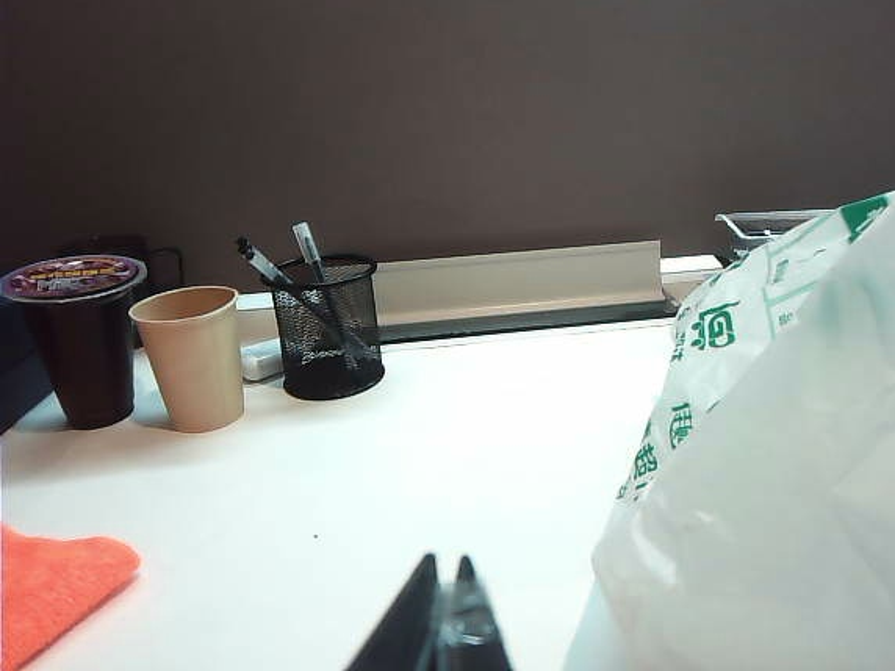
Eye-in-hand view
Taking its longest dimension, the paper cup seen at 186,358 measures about 11 centimeters.
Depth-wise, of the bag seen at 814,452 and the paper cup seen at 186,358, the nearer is the bag.
